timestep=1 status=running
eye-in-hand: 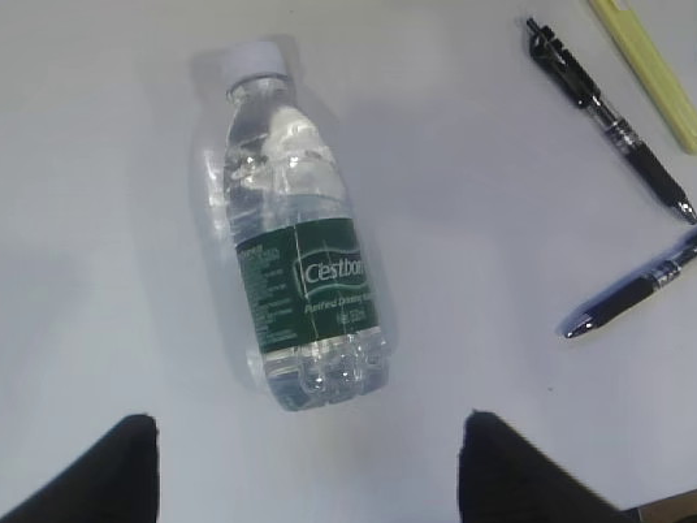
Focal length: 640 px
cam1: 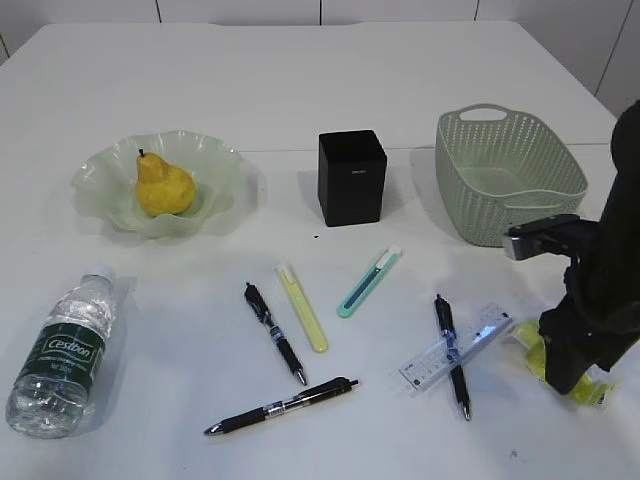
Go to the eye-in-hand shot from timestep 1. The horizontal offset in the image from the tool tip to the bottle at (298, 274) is 0.3 centimeters to the left.
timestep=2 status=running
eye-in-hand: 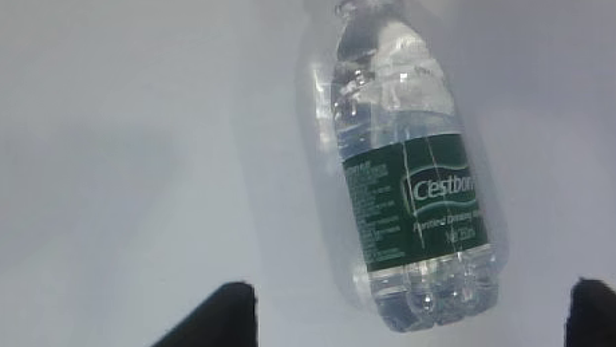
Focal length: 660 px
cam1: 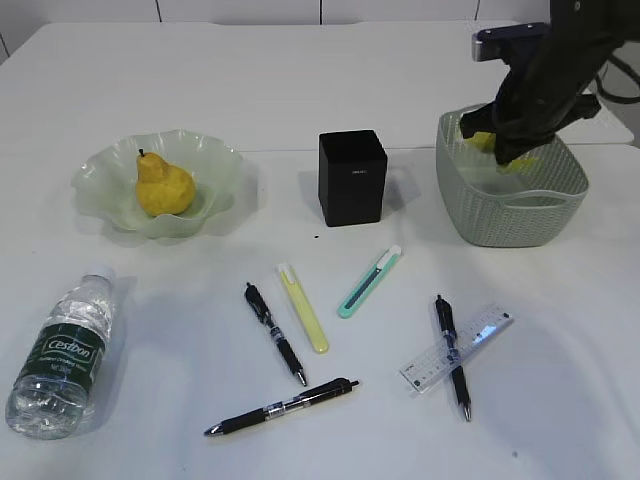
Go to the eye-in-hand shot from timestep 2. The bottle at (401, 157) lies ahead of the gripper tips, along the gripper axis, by 16.9 centimeters.
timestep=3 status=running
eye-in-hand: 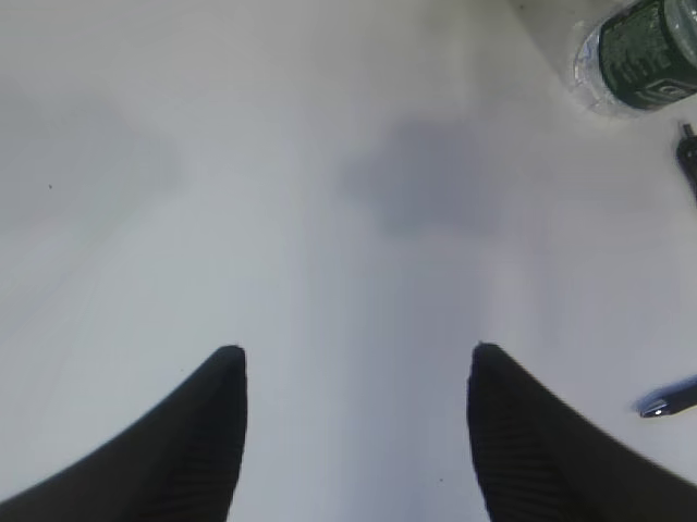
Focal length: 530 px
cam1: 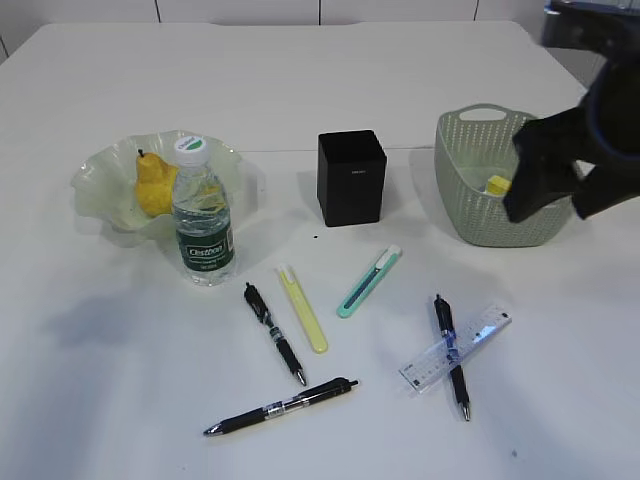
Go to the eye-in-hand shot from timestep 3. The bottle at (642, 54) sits 23.5 centimeters from the gripper's fingertips.
